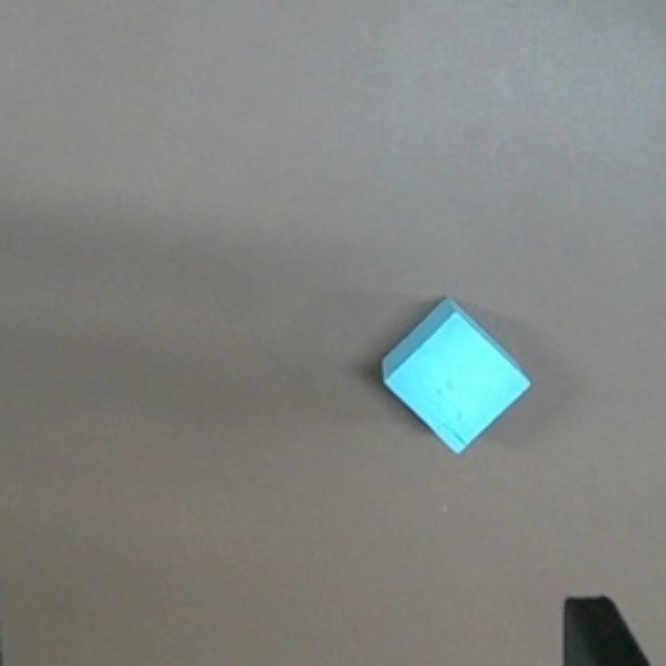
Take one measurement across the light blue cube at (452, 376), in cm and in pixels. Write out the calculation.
True span ≈ 6.3 cm
Endpoints: (415, 414), (492, 337)
Span in pixels = √((492 - 415)² + (414 - 337)²) = 109 px
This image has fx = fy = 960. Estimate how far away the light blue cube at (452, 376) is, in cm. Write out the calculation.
Depth = focal length · true span / span in pixels = 960 · 6.3 / 109 = 55.5 cm
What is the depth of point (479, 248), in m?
0.59
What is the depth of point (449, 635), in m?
0.63
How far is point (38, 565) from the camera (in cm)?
62.9
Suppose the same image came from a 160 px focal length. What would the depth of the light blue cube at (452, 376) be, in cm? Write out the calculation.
Depth = focal length · true span / span in pixels = 160 · 6.3 / 109 = 9.2 cm
